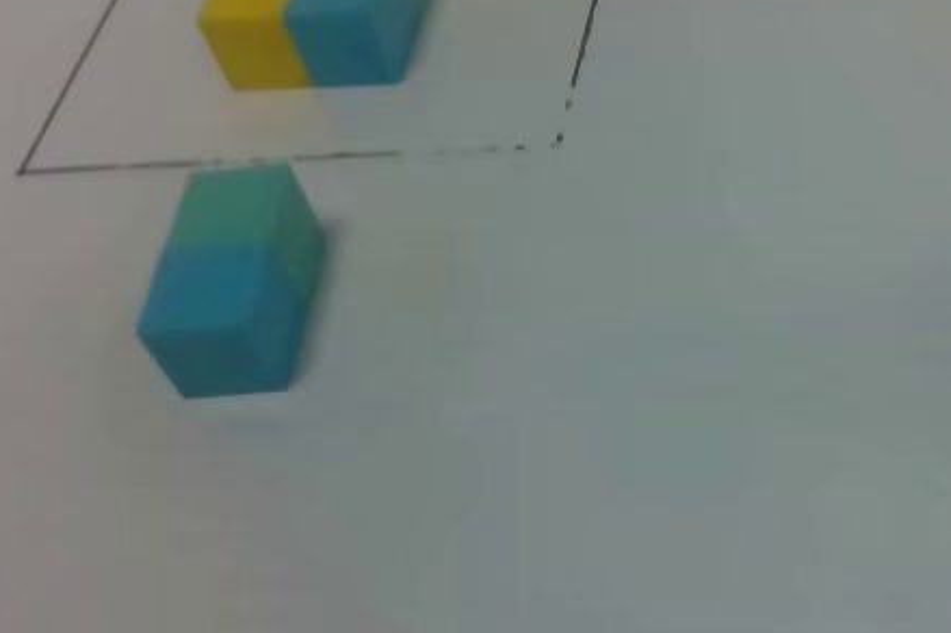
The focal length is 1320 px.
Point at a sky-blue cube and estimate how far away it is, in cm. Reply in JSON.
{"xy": [224, 317], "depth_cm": 46.6}
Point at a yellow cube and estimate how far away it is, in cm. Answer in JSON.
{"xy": [252, 44], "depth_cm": 58.7}
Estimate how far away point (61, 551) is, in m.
0.463
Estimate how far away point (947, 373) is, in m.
0.452
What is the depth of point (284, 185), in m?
0.504
